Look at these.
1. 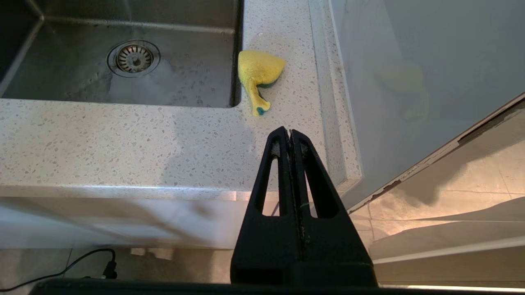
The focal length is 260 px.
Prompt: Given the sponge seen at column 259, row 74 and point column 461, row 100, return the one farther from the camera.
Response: sponge seen at column 259, row 74

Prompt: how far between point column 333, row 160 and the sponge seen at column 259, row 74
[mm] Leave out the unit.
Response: 126

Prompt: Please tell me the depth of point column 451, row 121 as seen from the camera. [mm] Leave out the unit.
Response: 150

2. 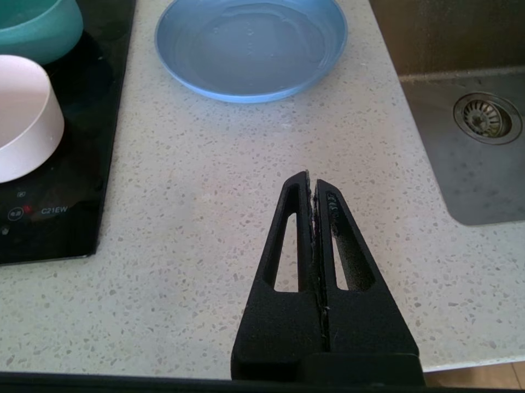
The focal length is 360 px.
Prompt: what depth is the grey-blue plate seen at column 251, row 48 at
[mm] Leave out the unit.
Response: 402

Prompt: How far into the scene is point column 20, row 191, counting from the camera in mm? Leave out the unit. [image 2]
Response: 322

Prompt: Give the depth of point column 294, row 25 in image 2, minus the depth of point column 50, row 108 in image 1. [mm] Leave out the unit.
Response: 109

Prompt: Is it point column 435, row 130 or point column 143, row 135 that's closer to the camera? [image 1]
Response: point column 435, row 130

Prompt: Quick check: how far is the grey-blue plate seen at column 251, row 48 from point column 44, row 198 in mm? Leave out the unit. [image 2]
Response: 259

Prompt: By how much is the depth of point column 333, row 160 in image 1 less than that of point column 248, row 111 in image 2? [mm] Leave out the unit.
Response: 82

